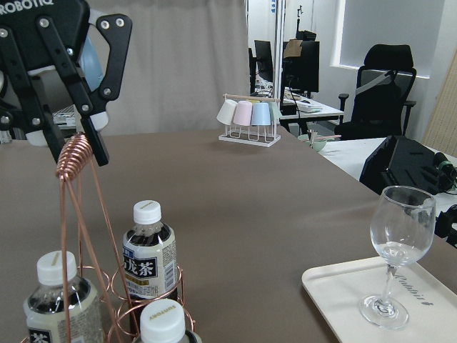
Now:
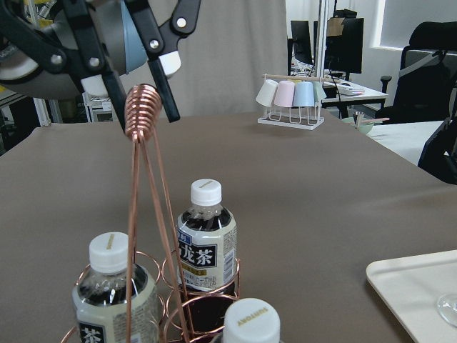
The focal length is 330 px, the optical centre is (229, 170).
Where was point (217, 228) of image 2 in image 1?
[156, 243]
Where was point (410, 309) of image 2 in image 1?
[336, 309]
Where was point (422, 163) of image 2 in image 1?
[363, 178]
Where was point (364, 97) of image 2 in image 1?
[320, 114]
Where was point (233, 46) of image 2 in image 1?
[197, 65]
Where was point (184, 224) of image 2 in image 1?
[128, 240]
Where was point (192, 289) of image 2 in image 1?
[138, 298]
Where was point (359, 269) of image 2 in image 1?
[297, 276]
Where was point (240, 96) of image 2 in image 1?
[204, 112]
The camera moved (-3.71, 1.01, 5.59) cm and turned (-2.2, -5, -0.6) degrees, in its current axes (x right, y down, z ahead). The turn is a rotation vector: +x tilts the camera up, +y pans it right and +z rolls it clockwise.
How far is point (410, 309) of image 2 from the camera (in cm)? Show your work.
Match in image 1: (336, 309)
Lens distortion: small
Without the rotation = (336, 309) rotated by (2.2, 5, 0.6) degrees = (365, 300)
Shift in x = 365 - 410 = -45 px
Pixels from centre = 365 - 229 = 136 px
Depth = (focal length * move right - pixels from centre * move ahead) / shift = (330 * (-3.71) - 136 * 5.59) / (-45) = (-1224.3 - 760.24) / (-45) = -1984.54 / (-45) = 44.1 cm
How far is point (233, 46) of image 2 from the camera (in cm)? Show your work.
Match in image 1: (197, 65)
Lens distortion: small
Without the rotation = (197, 65) rotated by (2.2, 5, 0.6) degrees = (227, 51)
Shift in x = 227 - 233 = -6 px, too small to triangulate
Depth ≈ 192.2 cm
